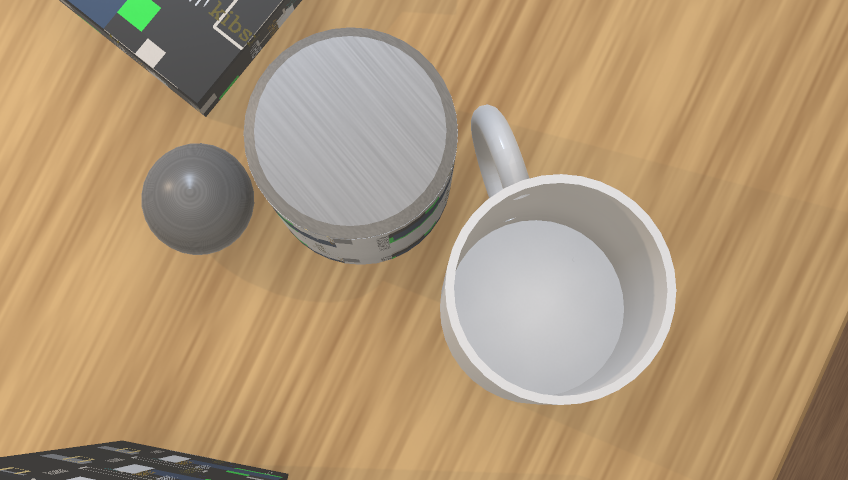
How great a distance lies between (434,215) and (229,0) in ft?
0.406

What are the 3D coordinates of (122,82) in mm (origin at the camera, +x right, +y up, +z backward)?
(-125, 65, -649)

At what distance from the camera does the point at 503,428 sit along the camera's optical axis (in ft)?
2.083

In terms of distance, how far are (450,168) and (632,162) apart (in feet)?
0.436

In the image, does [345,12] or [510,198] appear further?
[345,12]

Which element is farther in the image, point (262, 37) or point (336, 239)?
point (262, 37)

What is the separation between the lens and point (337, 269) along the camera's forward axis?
641mm

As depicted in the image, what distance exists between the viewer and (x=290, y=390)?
63.6cm

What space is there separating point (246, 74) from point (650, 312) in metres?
0.202

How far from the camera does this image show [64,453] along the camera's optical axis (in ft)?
1.662

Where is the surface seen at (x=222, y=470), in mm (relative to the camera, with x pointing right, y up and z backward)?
(-74, -85, -574)

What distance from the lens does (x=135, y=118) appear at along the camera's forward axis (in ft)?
2.123

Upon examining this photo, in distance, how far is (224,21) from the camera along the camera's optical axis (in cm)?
62.5

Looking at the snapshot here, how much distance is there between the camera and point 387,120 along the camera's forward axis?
53.6 cm

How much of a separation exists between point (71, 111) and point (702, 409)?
287 millimetres

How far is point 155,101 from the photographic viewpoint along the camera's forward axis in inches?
25.51

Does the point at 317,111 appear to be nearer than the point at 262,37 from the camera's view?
Yes
